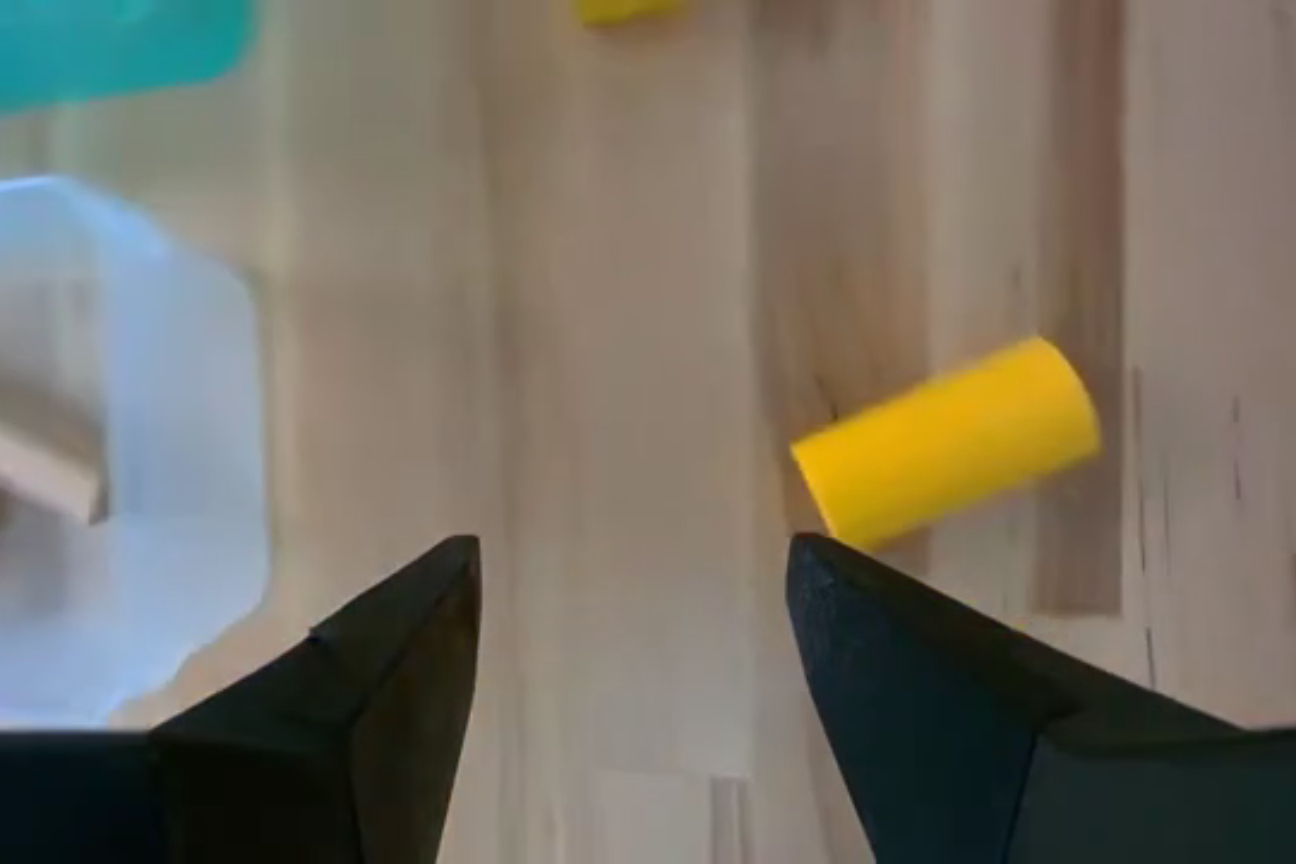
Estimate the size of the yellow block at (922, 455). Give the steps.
Real size ≈ 6.1 cm
Edges: (815, 500), (1083, 388)
Size in the image = √((1083 - 815)² + (500 - 388)²) = 290 px
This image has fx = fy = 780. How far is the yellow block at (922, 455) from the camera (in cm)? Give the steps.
Depth = focal length × real size / size in the image = 780 × 6.1 / 290 = 16.4 cm
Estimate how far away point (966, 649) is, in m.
0.07
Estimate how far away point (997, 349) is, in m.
0.19
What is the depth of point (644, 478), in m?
0.21
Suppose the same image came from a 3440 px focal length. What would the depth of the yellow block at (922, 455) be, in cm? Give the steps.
Depth = focal length × real size / size in the image = 3440 × 6.1 / 290 = 72.4 cm
